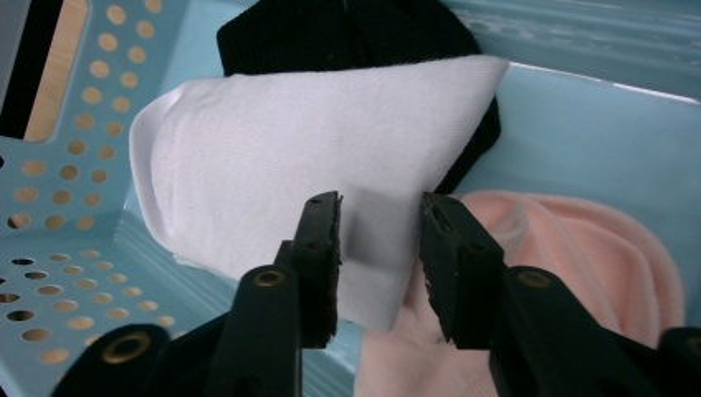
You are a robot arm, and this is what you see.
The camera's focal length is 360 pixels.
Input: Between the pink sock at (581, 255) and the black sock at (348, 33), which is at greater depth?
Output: the black sock
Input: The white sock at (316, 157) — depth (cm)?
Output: 10.8cm
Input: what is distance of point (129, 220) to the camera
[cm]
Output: 22.7cm
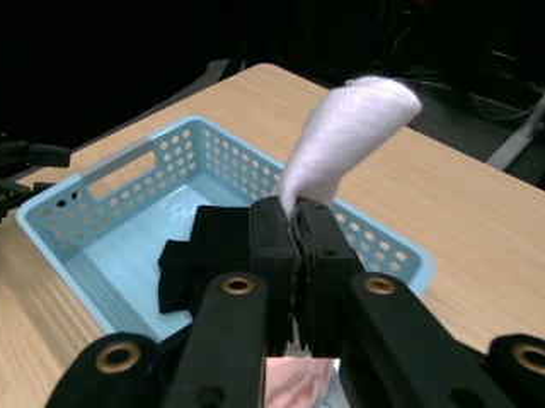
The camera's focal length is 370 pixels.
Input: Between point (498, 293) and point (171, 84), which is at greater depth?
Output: point (171, 84)
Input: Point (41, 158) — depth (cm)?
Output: 38.4cm
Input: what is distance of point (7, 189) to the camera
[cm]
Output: 31.3cm
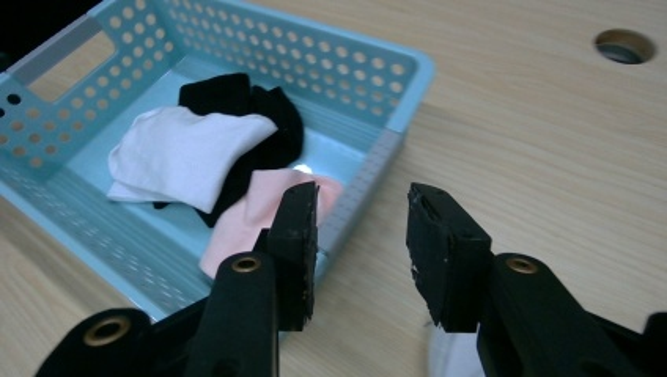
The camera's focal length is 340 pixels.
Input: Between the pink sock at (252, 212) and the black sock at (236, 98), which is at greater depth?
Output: the black sock
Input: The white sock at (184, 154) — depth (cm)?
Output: 25.7cm
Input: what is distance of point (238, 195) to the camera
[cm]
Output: 25.6cm
